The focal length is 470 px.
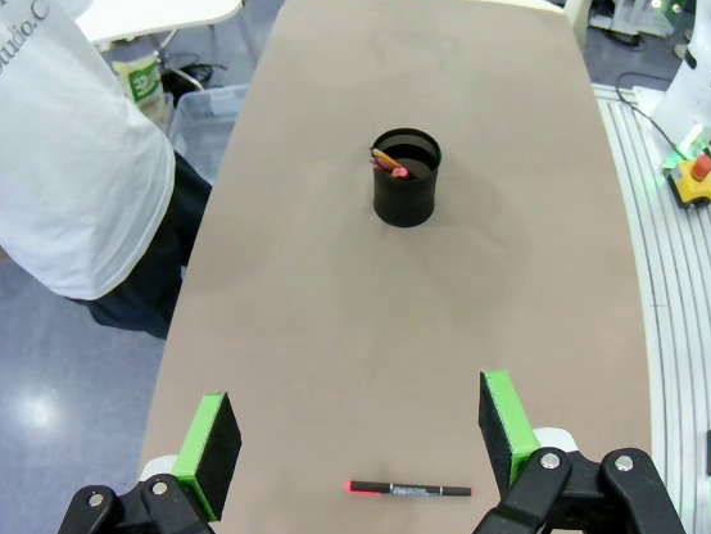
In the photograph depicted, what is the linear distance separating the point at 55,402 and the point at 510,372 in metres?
1.660

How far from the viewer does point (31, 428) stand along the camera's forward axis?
140.5cm

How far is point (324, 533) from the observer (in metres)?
0.436

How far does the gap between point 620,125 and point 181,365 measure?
3.035 ft

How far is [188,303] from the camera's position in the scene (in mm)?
567

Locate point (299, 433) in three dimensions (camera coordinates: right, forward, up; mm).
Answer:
(-61, 488, -183)

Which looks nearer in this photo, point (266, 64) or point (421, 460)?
point (421, 460)

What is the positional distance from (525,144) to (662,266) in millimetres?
337

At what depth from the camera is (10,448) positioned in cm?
136.6

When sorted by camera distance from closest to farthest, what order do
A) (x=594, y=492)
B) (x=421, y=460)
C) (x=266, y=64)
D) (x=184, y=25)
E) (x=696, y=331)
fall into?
(x=594, y=492)
(x=421, y=460)
(x=696, y=331)
(x=266, y=64)
(x=184, y=25)

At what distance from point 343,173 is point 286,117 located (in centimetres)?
15.1

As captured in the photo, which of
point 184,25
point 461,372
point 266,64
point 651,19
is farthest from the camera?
point 651,19

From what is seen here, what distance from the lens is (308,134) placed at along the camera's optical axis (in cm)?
68.5

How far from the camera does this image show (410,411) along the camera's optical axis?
492 mm

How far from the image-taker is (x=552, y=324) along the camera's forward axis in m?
0.526

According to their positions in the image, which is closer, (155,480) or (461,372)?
(155,480)

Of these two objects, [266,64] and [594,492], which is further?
[266,64]

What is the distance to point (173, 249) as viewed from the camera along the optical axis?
0.840 m

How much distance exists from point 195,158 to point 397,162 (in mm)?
1620

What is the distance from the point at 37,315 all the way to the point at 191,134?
1.041 m

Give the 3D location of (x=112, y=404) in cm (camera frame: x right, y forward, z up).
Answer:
(-85.7, 144.0, -48.7)

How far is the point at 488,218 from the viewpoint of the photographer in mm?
598

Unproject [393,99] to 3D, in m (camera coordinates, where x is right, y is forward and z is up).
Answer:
(0.061, 0.708, 0.266)
